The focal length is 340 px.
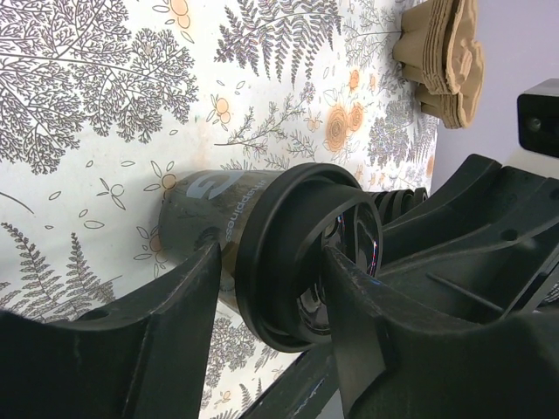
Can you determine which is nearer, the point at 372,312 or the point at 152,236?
the point at 372,312

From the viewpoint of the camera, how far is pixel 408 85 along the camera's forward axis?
46.5 centimetres

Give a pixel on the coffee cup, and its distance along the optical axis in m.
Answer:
[196,214], 0.174 m

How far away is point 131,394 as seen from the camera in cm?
6.2

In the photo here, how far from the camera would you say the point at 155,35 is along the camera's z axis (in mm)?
177

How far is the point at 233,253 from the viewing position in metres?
0.15

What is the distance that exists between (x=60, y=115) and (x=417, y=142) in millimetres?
513

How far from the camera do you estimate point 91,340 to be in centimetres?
4.5

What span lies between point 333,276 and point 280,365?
269 mm

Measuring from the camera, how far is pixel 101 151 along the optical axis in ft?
0.55

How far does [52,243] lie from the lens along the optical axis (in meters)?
0.16

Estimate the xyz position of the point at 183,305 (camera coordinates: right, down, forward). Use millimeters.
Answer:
(-23, 24, 89)

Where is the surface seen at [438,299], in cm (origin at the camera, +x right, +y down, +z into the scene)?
(9.4, 5.0, 19.4)

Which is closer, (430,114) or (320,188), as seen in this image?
(320,188)

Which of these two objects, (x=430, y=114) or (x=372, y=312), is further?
(x=430, y=114)

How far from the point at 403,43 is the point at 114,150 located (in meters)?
0.36

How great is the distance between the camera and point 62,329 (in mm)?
41

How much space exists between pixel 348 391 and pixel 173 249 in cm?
12.9
